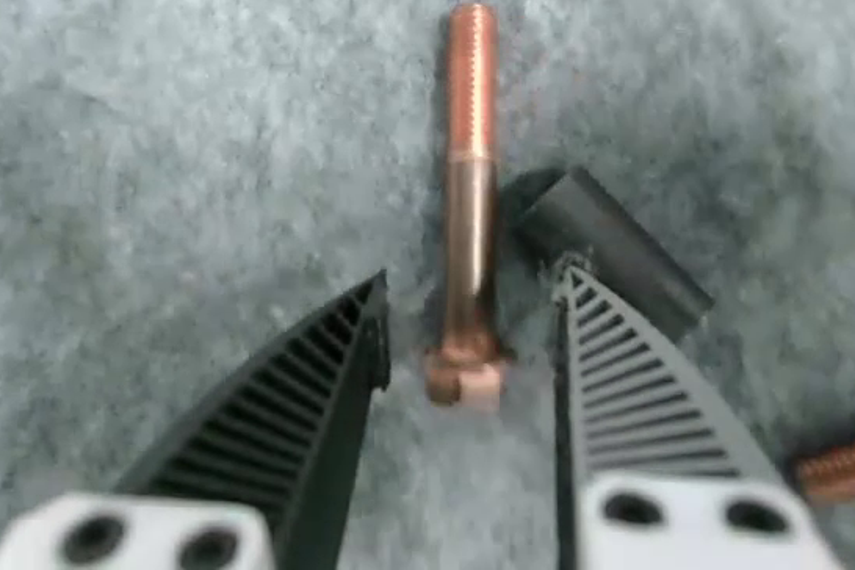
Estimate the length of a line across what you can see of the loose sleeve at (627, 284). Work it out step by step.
True span ~ 3.4 cm
Edges: (536, 193), (680, 337)
Span in pixels = sqrt((680 - 536)**2 + (337 - 193)**2) = 204 px
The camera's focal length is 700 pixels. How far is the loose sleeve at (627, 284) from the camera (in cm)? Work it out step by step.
Depth = focal length * true span / span in pixels = 700 * 3.4 / 204 = 11.7 cm
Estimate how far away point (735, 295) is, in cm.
12.7
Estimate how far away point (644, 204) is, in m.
0.13
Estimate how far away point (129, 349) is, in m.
0.15
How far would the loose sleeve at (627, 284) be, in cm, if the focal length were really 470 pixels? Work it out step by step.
Depth = focal length * true span / span in pixels = 470 * 3.4 / 204 = 7.8 cm
